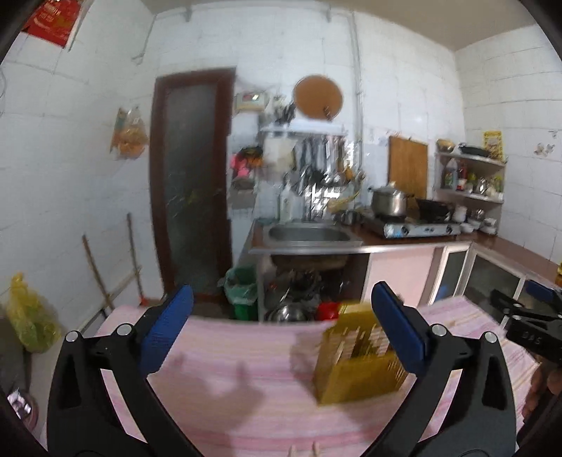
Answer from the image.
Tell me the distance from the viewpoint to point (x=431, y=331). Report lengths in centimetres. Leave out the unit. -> 6.2
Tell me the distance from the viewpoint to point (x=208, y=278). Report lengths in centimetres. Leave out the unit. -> 166.6
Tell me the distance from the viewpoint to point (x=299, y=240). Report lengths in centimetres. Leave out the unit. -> 111.6
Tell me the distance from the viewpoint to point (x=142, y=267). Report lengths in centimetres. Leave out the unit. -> 159.1
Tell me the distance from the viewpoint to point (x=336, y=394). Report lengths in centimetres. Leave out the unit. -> 24.7
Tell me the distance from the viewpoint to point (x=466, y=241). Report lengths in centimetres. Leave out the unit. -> 110.7
